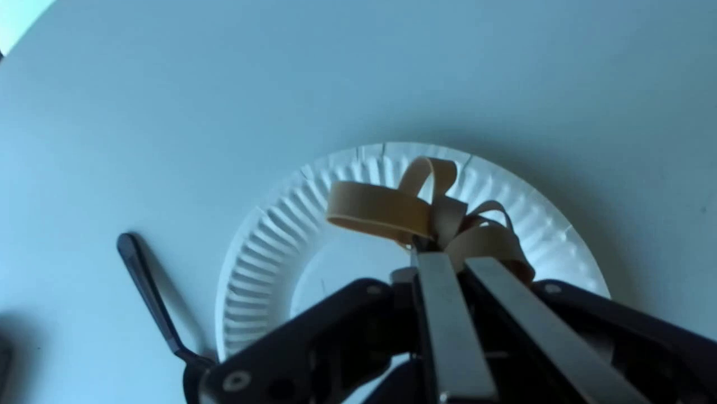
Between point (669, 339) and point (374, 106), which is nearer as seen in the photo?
point (669, 339)

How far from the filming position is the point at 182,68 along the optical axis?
27.2 cm

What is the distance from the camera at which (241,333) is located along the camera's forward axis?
26.2cm

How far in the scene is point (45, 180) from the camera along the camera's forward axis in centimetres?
31.0

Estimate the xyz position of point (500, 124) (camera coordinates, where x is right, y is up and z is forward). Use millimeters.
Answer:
(77, 44, 224)

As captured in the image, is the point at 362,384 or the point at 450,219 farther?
the point at 450,219

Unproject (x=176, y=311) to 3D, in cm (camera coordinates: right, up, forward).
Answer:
(-12.9, -7.6, 29.0)

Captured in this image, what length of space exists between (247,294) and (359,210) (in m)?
0.14

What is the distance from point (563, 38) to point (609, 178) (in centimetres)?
7.6

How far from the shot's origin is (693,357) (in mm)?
94

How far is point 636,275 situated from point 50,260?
0.39 m

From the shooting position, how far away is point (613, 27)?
0.677 feet

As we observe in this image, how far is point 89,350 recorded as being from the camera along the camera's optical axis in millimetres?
314

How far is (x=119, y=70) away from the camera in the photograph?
285 millimetres

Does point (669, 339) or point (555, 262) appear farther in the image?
point (555, 262)

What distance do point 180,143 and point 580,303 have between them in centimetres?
25.4

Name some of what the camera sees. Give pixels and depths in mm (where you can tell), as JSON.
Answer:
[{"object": "plate", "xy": [263, 280], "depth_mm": 252}, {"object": "held bands", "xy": [381, 210]}]

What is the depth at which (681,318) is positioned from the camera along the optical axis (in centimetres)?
20.9
